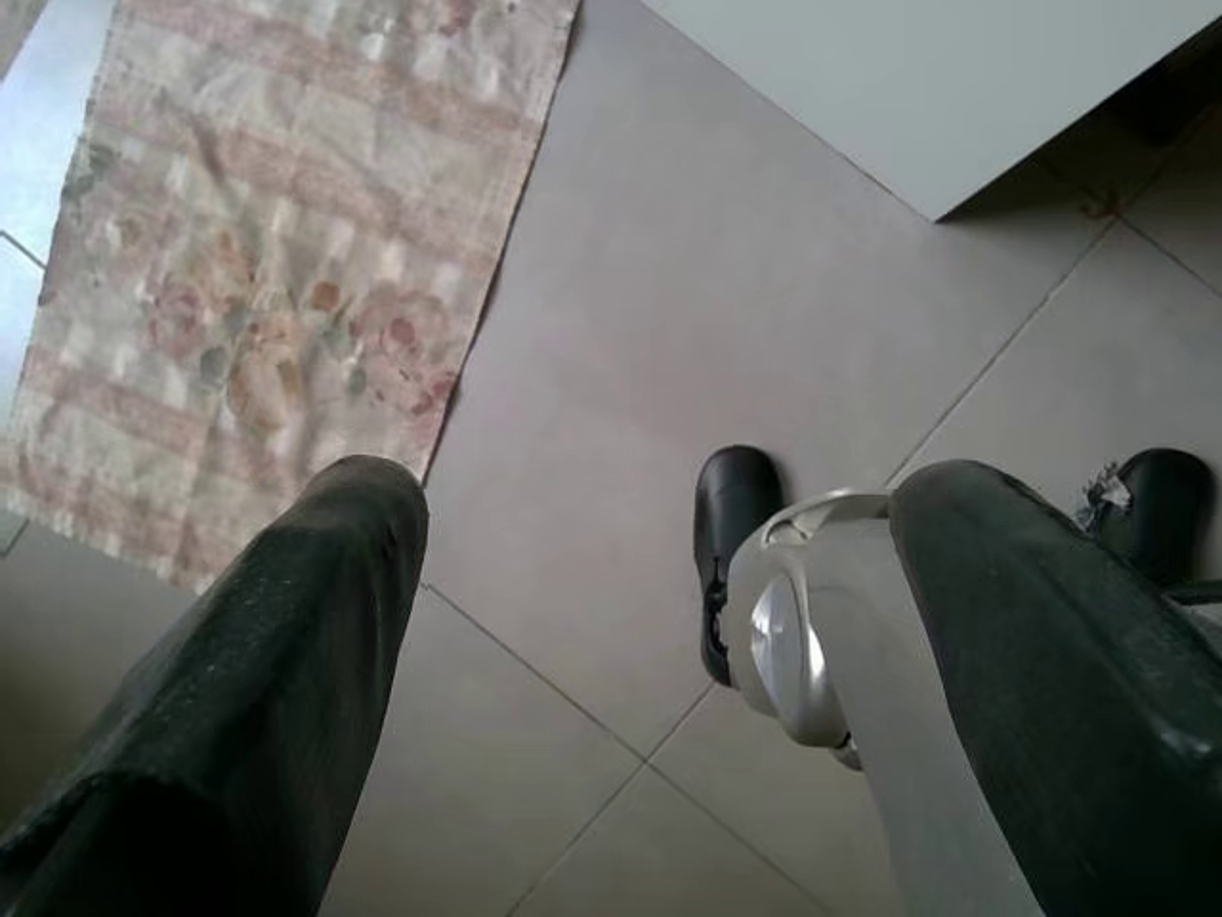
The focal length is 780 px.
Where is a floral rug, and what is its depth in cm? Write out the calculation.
Location: (289, 249)
Edge pixels: (61, 204), (477, 320)
Span in pixels = sqrt((477 - 61)^2 + (320 - 204)^2) = 432 px
Real span: about 38.2 cm
Depth = focal length * real span / span in pixels = 780 * 38.2 / 432 = 69.0 cm
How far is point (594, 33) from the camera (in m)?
0.608
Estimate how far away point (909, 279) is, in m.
0.605
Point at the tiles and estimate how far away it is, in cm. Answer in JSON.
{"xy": [631, 289], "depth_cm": 62.7}
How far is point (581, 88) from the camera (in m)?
0.614
